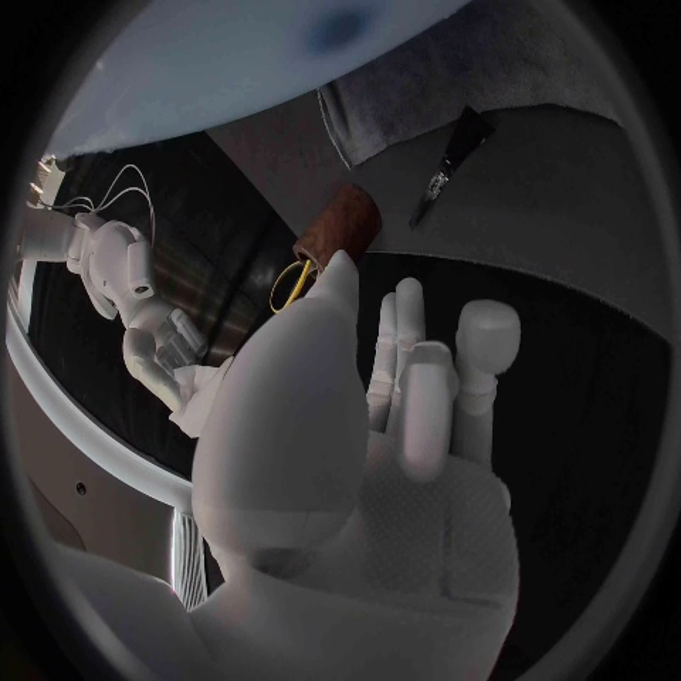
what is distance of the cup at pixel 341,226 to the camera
25.9 cm

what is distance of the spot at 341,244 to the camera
26.0 cm

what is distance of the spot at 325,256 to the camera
25.3 cm

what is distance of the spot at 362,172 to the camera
23.7 cm

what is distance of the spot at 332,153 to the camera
23.8 cm

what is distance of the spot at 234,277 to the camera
99.0 cm

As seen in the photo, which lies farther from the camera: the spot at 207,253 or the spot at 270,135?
the spot at 207,253

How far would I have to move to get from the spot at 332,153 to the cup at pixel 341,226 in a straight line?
9.6 cm

